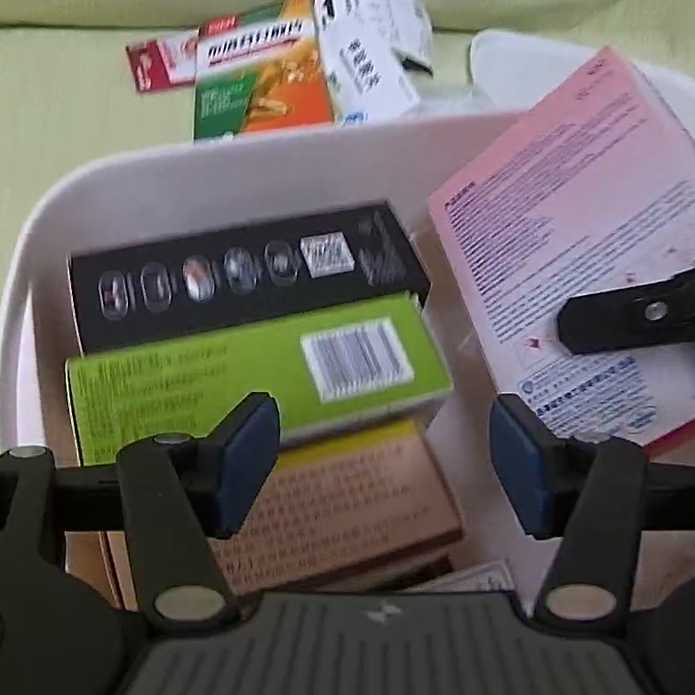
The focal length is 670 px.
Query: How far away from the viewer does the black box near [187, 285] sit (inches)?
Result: Close to 8.5 in.
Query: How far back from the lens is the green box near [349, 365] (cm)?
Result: It's roughly 20.8 cm from the lens.
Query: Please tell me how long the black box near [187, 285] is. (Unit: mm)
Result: That's around 122 mm.
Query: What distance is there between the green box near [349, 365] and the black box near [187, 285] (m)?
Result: Somewhere around 0.061 m.
